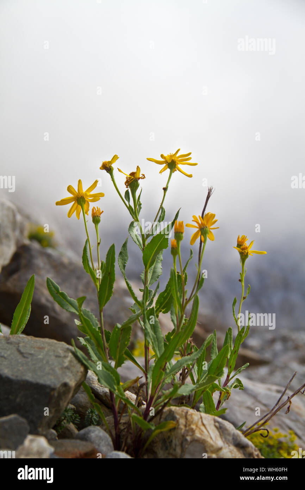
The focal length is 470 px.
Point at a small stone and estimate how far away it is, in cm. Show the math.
Location: (74, 448)
Edges: (53, 446), (98, 452)
Size in pixels = sqrt((98 - 53)^2 + (452 - 446)^2) = 45 px
True size: about 4.6 cm
Distance from the camera = focal length * true size / size in pixels = 470 * 4.6 / 45 = 48.0 cm
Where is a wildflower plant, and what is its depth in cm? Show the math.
Location: (147, 306)
Edges: (117, 157), (169, 428)
Size in pixels = sqrt((169 - 117)^2 + (428 - 157)^2) = 276 px
True size: about 32.4 cm
Distance from the camera = focal length * true size / size in pixels = 470 * 32.4 / 276 = 55.2 cm
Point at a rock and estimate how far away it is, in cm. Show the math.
Location: (199, 438)
Edges: (157, 435), (258, 451)
Size in pixels = sqrt((258 - 157)^2 + (451 - 435)^2) = 102 px
True size: about 11.2 cm
Distance from the camera = focal length * true size / size in pixels = 470 * 11.2 / 102 = 51.6 cm
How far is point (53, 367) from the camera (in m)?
0.517
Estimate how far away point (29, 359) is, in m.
0.537
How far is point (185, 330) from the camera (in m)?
0.502
